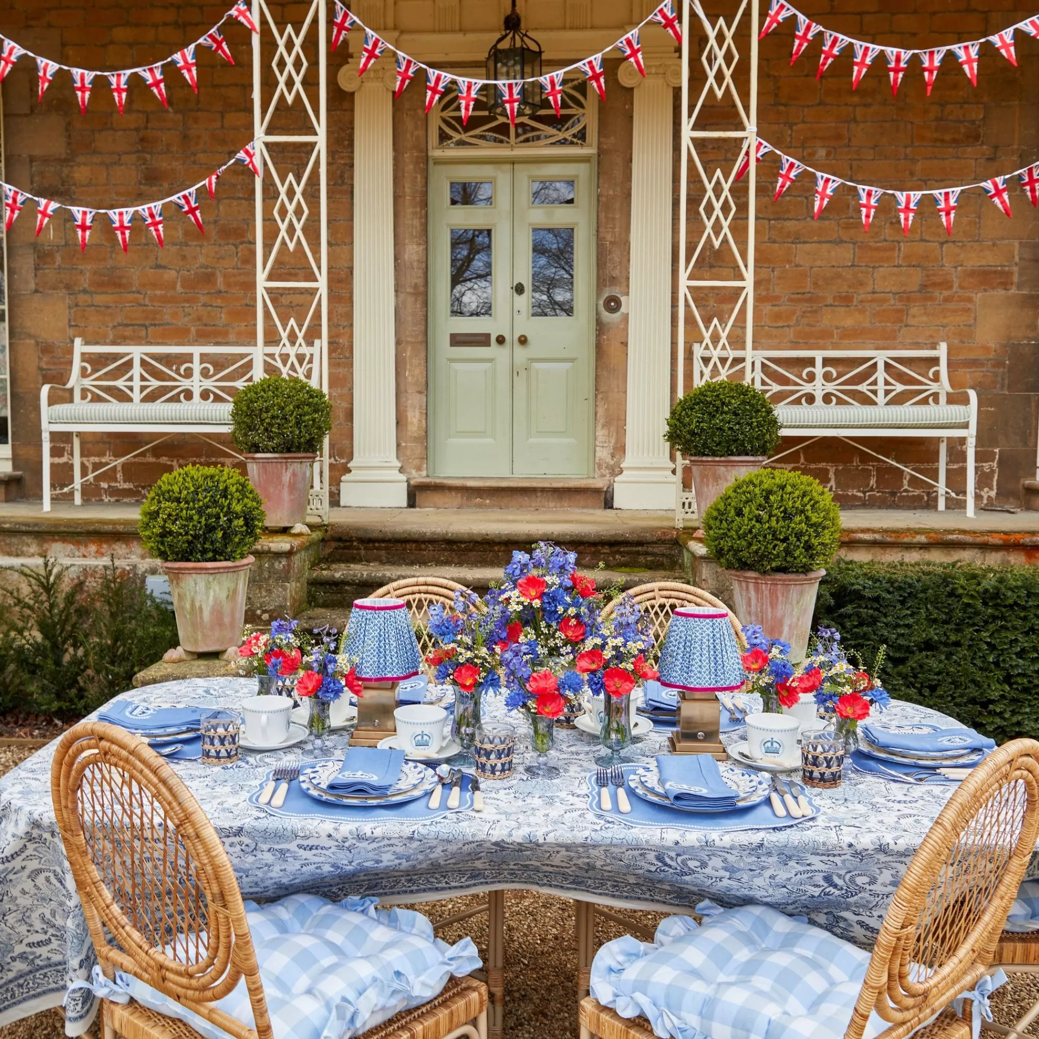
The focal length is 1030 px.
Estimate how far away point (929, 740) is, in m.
2.295
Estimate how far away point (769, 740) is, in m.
2.256
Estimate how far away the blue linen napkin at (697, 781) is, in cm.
205.9
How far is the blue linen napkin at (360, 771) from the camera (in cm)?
210.4
